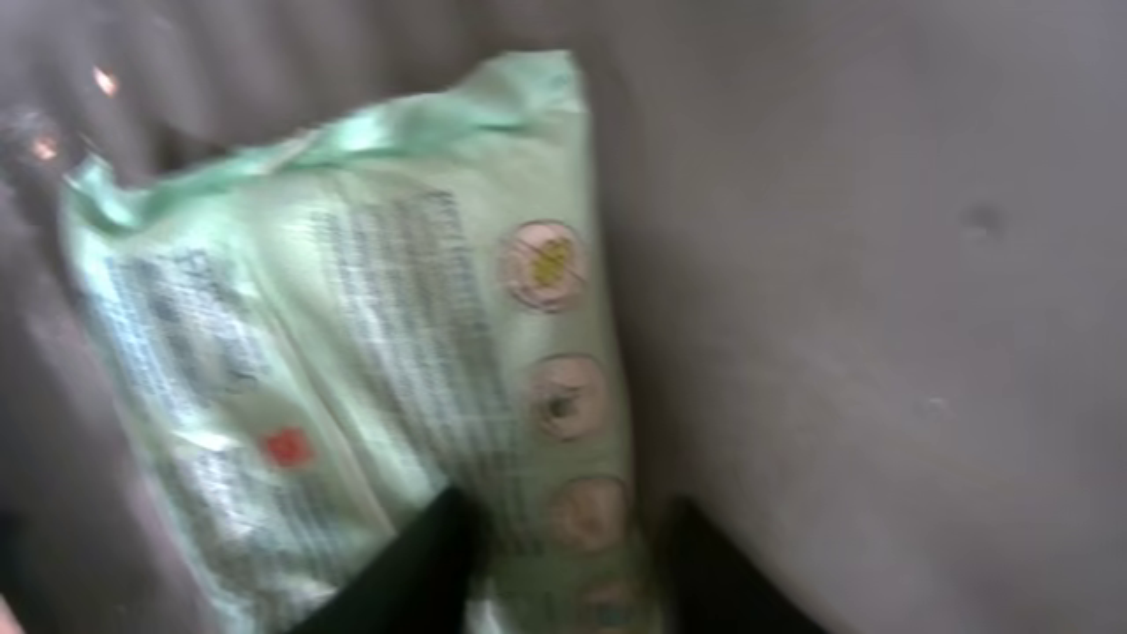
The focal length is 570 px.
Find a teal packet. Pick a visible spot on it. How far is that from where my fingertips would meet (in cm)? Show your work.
Where the fingertips would meet: at (559, 520), depth: about 9.5 cm
Teal packet: at (342, 284), depth: about 8.2 cm
Ahead = object depth - fingertip depth = 8.2 - 9.5 = -1.3 cm
Right of the fingertips: about -3.1 cm
Down from the fingertips: about -3.9 cm
Total distance = sqrt(ahead^2 + right^2 + down^2) = sqrt((-1.3)^2 + (-3.1)^2 + (-3.9)^2) = 5.1 cm
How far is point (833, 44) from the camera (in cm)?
9.7
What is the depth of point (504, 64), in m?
0.088
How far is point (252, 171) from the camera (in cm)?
8.4
